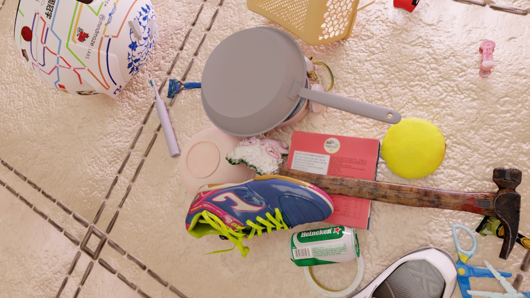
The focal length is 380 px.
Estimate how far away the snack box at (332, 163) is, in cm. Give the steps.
Edge pixels: (338, 135), (325, 222)
Physical span across the line of sight ~ 14.4 cm
Apparent span = sqrt((338 - 325)**2 + (222 - 135)**2) = 88 px
Depth = focal length * physical span / apparent span = 380 * 14.4 / 88 = 62.2 cm
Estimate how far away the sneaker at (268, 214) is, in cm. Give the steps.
Edge pixels: (185, 228), (332, 202)
Physical span across the line of sight ~ 22.7 cm
Apparent span = sqrt((332 - 185)**2 + (228 - 202)**2) = 149 px
Depth = focal length * physical span / apparent span = 380 * 22.7 / 149 = 57.9 cm
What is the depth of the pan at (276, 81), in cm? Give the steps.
Edge pixels: (218, 128), (399, 113)
Physical span across the line of sight ~ 29.5 cm
Apparent span = sqrt((399 - 218)**2 + (128 - 113)**2) = 182 px
Depth = focal length * physical span / apparent span = 380 * 29.5 / 182 = 61.6 cm
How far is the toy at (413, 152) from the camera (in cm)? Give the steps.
Edge pixels: (381, 147), (446, 147)
Physical span across the line of sight ~ 9.9 cm
Apparent span = 446 - 381 = 65 px
Depth = focal length * physical span / apparent span = 380 * 9.9 / 65 = 57.9 cm
